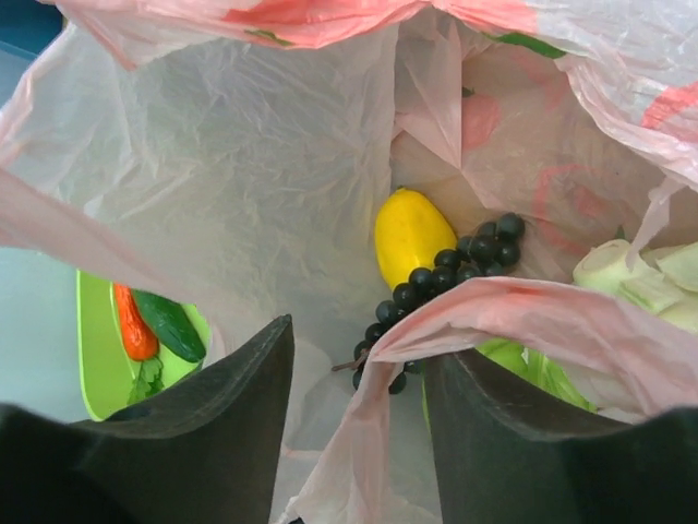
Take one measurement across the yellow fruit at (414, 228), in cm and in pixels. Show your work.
Physical size ≈ 5.8 cm
Edges: (377, 257), (438, 211)
Size in the image = √((438 − 377)² + (257 − 211)²) = 76 px
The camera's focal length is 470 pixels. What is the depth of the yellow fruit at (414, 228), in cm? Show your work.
Depth = focal length × physical size / size in the image = 470 × 5.8 / 76 = 35.9 cm
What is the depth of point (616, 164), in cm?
28.0
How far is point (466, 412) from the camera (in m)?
0.088
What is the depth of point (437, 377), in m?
0.123
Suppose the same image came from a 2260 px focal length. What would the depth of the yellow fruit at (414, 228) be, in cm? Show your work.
Depth = focal length × physical size / size in the image = 2260 × 5.8 / 76 = 172.5 cm
